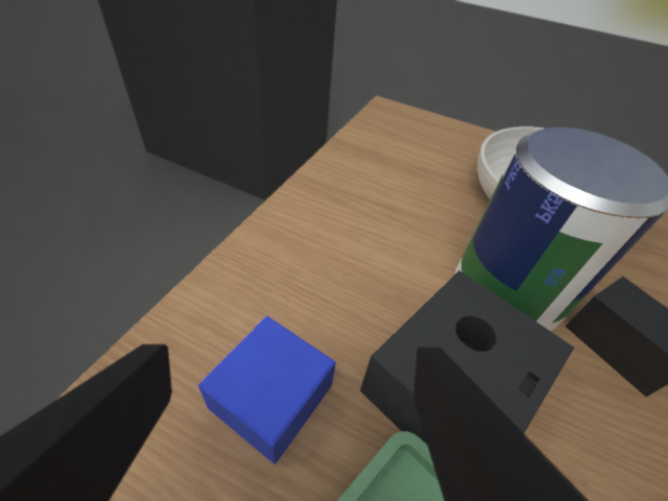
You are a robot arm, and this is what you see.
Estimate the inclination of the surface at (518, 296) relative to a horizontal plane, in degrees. 90°
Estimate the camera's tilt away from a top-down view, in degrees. 44°
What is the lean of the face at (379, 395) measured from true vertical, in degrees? 0°
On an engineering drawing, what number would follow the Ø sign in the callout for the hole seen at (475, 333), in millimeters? 21 millimetres
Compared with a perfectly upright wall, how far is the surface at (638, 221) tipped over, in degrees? 2°
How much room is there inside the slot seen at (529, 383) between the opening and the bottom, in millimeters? 4 millimetres
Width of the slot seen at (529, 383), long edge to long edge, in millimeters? 6 millimetres
